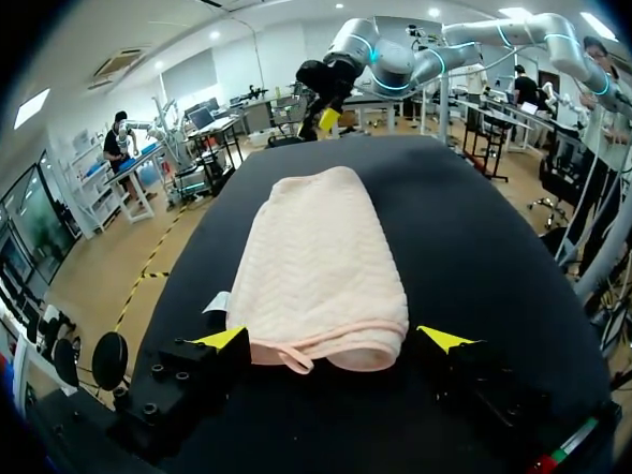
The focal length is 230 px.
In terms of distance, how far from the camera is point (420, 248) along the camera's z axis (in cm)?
30.6

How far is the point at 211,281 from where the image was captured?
1.034ft

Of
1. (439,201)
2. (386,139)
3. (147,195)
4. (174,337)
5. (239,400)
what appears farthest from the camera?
(147,195)

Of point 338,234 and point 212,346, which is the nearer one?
point 212,346

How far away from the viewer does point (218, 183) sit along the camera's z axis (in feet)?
7.484

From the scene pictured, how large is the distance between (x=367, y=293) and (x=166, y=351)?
18.3 cm

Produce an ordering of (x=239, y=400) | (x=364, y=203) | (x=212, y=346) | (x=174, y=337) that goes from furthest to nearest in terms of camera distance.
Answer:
(x=364, y=203) → (x=174, y=337) → (x=239, y=400) → (x=212, y=346)

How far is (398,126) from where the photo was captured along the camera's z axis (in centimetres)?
319.6

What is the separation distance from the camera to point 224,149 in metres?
2.778

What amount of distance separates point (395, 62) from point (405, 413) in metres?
0.613

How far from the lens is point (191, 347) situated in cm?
7.1

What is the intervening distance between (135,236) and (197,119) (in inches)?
57.84

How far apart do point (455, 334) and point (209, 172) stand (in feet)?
8.212

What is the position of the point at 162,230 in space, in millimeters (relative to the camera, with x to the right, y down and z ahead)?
(-1590, -84, 1967)

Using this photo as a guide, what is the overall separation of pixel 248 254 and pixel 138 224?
287.0 centimetres

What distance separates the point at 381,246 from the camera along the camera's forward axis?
0.265 m

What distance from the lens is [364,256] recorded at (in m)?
0.254

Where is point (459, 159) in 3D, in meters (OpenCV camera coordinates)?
(0.405, -0.227, 0.527)

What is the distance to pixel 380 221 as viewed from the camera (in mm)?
364

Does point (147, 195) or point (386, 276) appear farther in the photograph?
point (147, 195)

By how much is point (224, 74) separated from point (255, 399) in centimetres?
495.1

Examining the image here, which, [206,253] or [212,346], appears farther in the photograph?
[206,253]

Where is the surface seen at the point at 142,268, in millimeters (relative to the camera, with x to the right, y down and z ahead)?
(-1545, 262, 1567)
